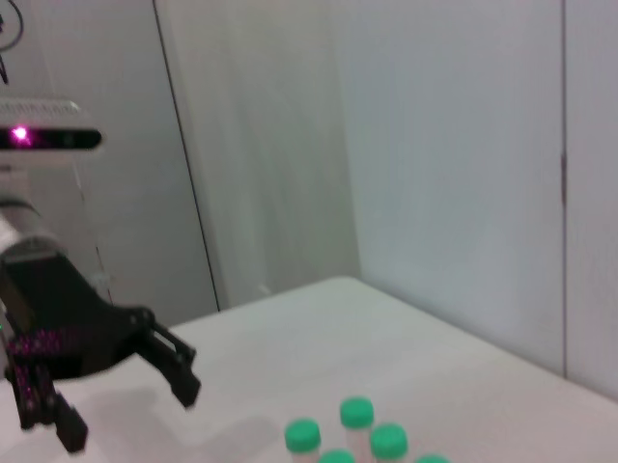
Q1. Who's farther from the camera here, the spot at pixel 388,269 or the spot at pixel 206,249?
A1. spot at pixel 206,249

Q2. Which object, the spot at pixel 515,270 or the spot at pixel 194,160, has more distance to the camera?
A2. spot at pixel 194,160

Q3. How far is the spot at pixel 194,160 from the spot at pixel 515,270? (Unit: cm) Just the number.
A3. 179.2

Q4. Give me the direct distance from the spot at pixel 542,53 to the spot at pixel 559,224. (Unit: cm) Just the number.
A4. 16.5

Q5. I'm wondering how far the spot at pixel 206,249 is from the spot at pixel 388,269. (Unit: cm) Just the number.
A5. 166.6

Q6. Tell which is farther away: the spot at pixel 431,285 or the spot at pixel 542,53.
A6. spot at pixel 431,285

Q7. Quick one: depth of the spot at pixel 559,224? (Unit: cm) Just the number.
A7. 58.3

